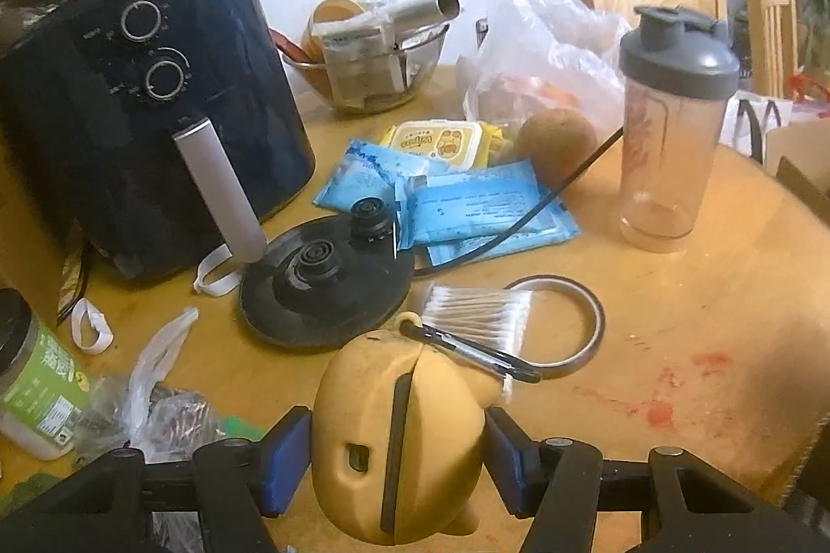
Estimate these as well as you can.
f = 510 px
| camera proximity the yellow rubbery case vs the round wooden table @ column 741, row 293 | The yellow rubbery case |
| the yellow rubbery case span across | 44 mm |
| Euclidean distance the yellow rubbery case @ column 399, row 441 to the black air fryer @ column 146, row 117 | 335 mm |
